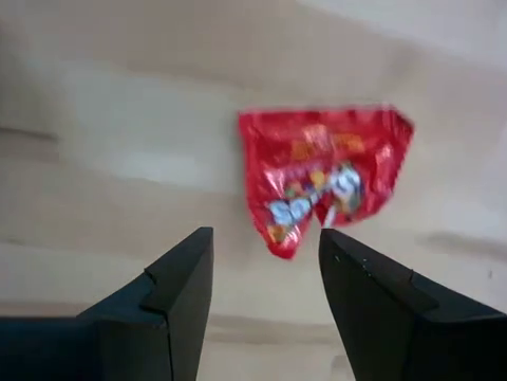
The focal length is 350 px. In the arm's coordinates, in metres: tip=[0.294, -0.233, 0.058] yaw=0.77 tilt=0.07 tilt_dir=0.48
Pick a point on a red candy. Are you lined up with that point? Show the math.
Red candy: at (324, 181)
Where the gripper would land: (259, 190)
Offset right in the picture: about 0.029 m
Offset up in the picture: about 0.004 m
Picture right, in the arm's axes = (cos(yaw), sin(yaw)) = (cos(0.77), sin(0.77)) = (0.718, 0.696)
Picture up, in the arm's axes = (-sin(yaw), cos(yaw)) = (-0.696, 0.718)
Move = offset right * picture right + offset up * picture up = 0.029 * (0.718, 0.696) + 0.004 * (-0.696, 0.718) = (0.018, 0.023) m
New position = tip + move = (0.294, -0.233) + (0.018, 0.023) = (0.312, -0.210) m
Distance to move = sqrt(0.018^2 + 0.023^2) = 0.029 m
Lined up (within 0.02 m)? 0.029 >= 0.02, so no
